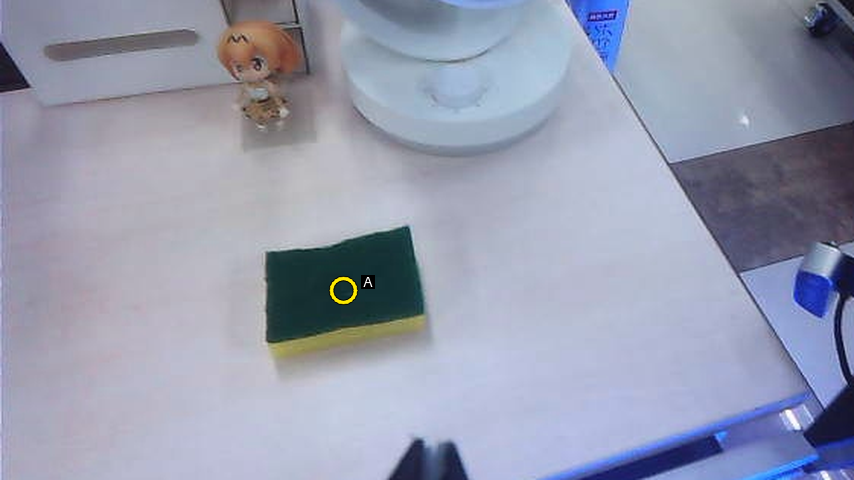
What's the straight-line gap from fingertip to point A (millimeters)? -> 386 mm.
